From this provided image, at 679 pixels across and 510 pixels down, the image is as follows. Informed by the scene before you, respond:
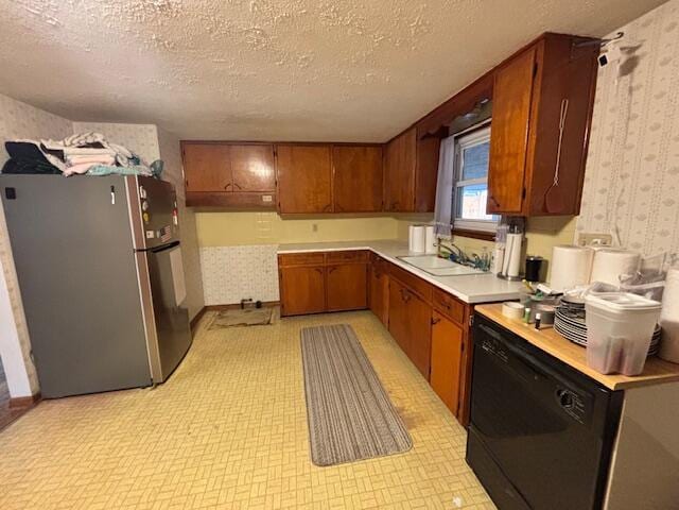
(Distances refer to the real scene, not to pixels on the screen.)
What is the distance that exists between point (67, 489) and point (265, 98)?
2.55 m

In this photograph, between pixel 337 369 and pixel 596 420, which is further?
pixel 337 369

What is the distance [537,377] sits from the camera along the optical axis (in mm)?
1045

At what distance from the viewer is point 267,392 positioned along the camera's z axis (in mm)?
2133

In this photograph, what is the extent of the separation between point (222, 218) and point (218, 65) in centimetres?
235

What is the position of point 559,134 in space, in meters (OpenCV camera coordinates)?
(1.17, -0.64, 1.51)

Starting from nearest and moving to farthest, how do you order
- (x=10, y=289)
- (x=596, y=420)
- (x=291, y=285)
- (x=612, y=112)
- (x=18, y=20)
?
(x=596, y=420)
(x=18, y=20)
(x=612, y=112)
(x=10, y=289)
(x=291, y=285)

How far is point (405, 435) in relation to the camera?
1.72 metres

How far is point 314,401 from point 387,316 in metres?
1.23

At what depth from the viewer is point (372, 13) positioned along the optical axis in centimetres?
119

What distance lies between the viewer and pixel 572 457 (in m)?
0.93

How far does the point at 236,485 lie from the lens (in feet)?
4.64

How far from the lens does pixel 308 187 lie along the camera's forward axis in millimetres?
3590

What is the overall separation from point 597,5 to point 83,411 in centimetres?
366

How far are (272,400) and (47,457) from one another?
4.11ft

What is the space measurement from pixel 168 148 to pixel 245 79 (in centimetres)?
169

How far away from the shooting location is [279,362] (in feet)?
8.34

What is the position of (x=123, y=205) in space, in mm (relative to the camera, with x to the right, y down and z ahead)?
(-1480, -338, 1940)

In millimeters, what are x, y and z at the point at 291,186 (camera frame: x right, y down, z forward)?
(-605, -858, 3549)

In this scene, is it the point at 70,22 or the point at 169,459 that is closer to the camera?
the point at 70,22

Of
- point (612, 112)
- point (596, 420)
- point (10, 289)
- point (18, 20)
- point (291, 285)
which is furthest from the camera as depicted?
point (291, 285)

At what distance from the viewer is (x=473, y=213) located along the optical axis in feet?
8.60

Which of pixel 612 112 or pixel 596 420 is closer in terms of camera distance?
pixel 596 420
